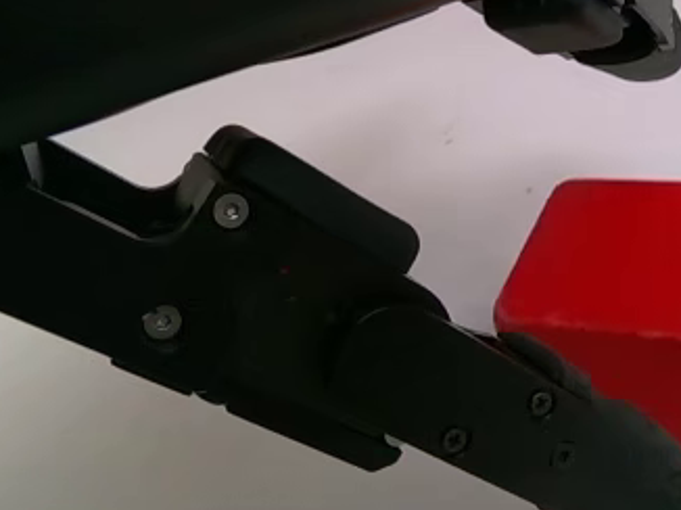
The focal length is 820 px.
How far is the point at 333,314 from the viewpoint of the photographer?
89mm

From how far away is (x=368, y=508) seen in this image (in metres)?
0.19

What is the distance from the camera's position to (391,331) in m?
0.09

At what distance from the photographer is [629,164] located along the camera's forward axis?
0.24 meters

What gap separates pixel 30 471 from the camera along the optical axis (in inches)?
9.23

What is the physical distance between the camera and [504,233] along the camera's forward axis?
23.6cm

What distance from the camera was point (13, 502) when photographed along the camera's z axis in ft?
0.75

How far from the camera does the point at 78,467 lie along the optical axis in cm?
22.9

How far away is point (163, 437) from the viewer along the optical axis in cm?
22.6
